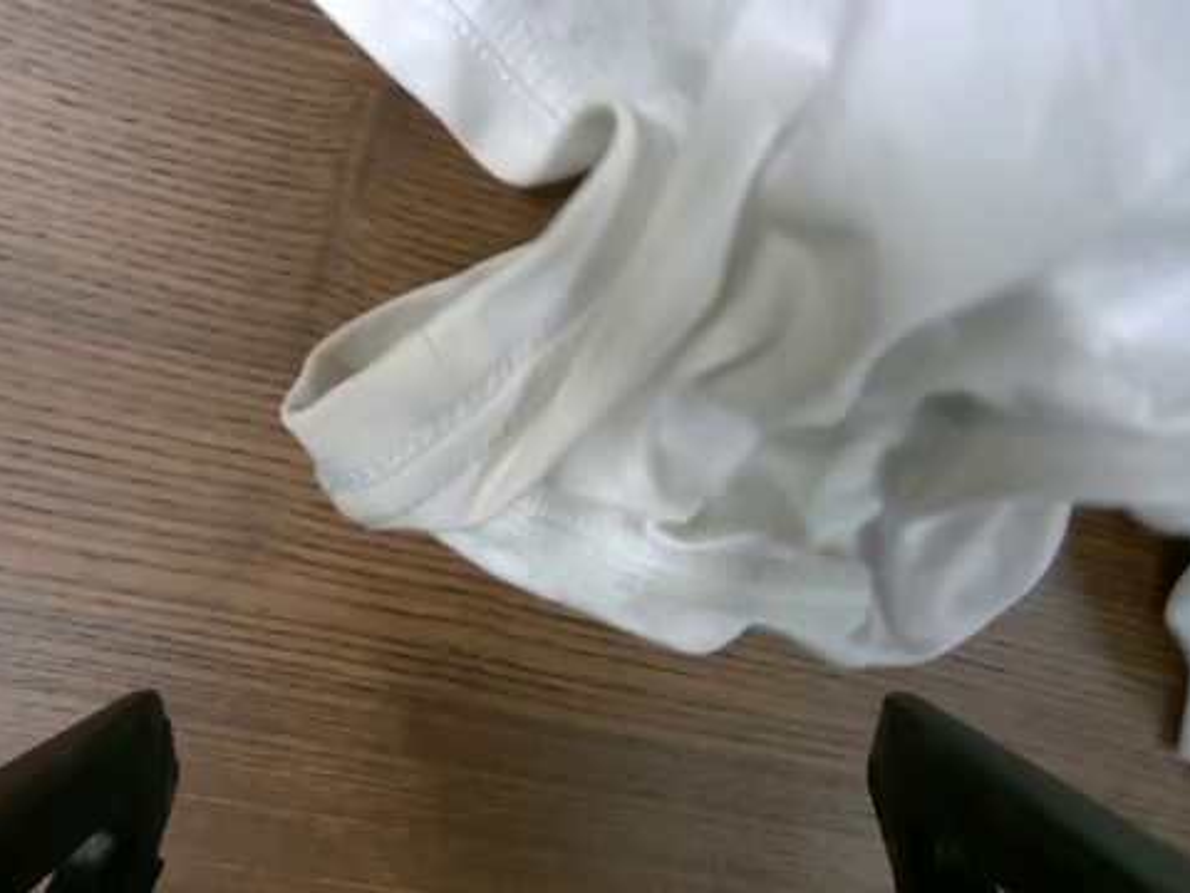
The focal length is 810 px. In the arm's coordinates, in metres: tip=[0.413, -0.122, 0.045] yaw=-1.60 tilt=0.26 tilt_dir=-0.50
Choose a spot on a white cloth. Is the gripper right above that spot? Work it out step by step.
White cloth: pixel (906, 308)
Going straight down, the gripper lands at: (488, 566)
Gap right in the image ≈ 0.071 m
Gap up in the image ≈ 0.048 m
Image right, in the arm's axes = (cos(yaw), sin(yaw)) = (cos(-1.60), sin(-1.60)) = (-0.029, -1.000)
Image up, in the arm's axes = (-sin(yaw), cos(yaw)) = (1.000, -0.029)
Move = gap right × image right + gap up × image up = 0.071 × (-0.029, -1.000) + 0.048 × (1.000, -0.029) = (0.046, -0.072) m
Goal = tip + move = (0.413, -0.122) + (0.046, -0.072) = (0.459, -0.194) m
Distance to move = √(0.046² + (-0.072)²) = 0.085 m
Lined up (within 0.02 m)? 0.085 ≥ 0.02, so no
